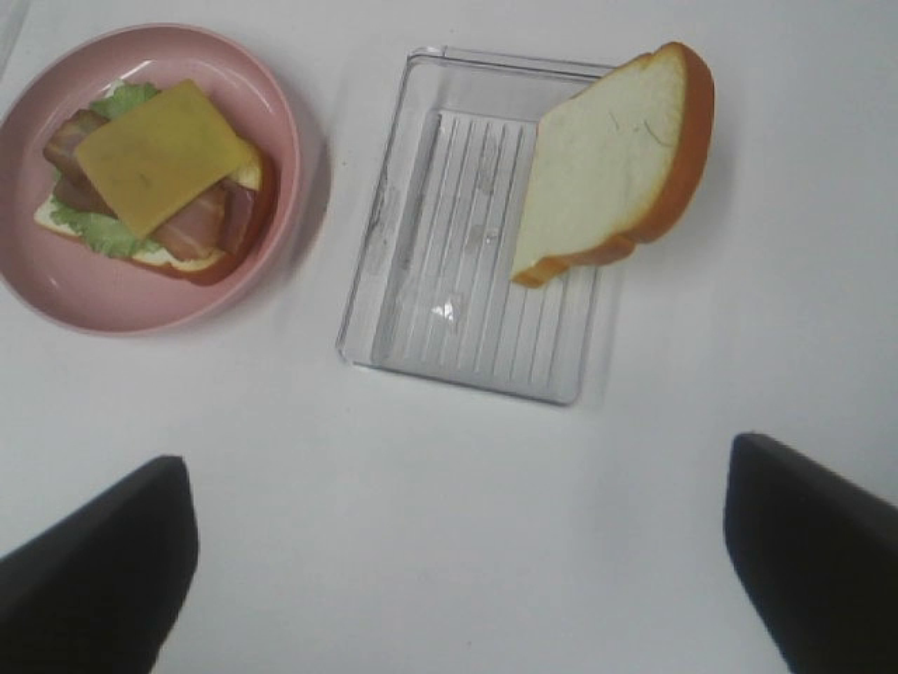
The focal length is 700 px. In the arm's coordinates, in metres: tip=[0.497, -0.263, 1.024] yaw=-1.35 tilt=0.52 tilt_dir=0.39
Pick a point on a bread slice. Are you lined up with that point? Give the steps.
Bread slice: pixel (622, 148)
Where the gripper would land: (484, 439)
Gap right in the picture ≈ 0.070 m
Gap up in the picture ≈ 0.144 m
Picture right, in the arm's axes = (cos(yaw), sin(yaw)) = (cos(-1.35), sin(-1.35)) = (0.219, -0.976)
Picture up, in the arm's axes = (-sin(yaw), cos(yaw)) = (0.976, 0.219)
Move = gap right · picture right + gap up · picture up = 0.070 · (0.219, -0.976) + 0.144 · (0.976, 0.219) = (0.156, -0.037) m
Goal = tip + move = (0.497, -0.263) + (0.156, -0.037) = (0.653, -0.300) m
Length of the move = √(0.156² + (-0.037)²) = 0.160 m
Lined up (within 0.02 m)? 0.160 ≥ 0.02, so no
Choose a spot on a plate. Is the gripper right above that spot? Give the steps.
Plate: pixel (89, 291)
Where the gripper would land: (484, 439)
Gap right in the picture ≈ -0.248 m
Gap up in the picture ≈ 0.091 m
Picture right, in the arm's axes = (cos(yaw), sin(yaw)) = (cos(-1.35), sin(-1.35)) = (0.219, -0.976)
Picture up, in the arm's axes = (-sin(yaw), cos(yaw)) = (0.976, 0.219)
Move = gap right · picture right + gap up · picture up = -0.248 · (0.219, -0.976) + 0.091 · (0.976, 0.219) = (0.035, 0.262) m
Goal = tip + move = (0.497, -0.263) + (0.035, 0.262) = (0.532, -0.001) m
Length of the move = √(0.035² + 0.262²) = 0.264 m
Lined up (within 0.02 m)? 0.264 ≥ 0.02, so no
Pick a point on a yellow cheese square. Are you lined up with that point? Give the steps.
Yellow cheese square: pixel (160, 153)
Where the gripper would land: (484, 439)
Gap right in the picture ≈ -0.196 m
Gap up in the picture ≈ 0.171 m
Picture right, in the arm's axes = (cos(yaw), sin(yaw)) = (cos(-1.35), sin(-1.35)) = (0.219, -0.976)
Picture up, in the arm's axes = (-sin(yaw), cos(yaw)) = (0.976, 0.219)
Move = gap right · picture right + gap up · picture up = -0.196 · (0.219, -0.976) + 0.171 · (0.976, 0.219) = (0.124, 0.229) m
Goal = tip + move = (0.497, -0.263) + (0.124, 0.229) = (0.621, -0.034) m
Length of the move = √(0.124² + 0.229²) = 0.260 m
Lined up (within 0.02 m)? 0.260 ≥ 0.02, so no
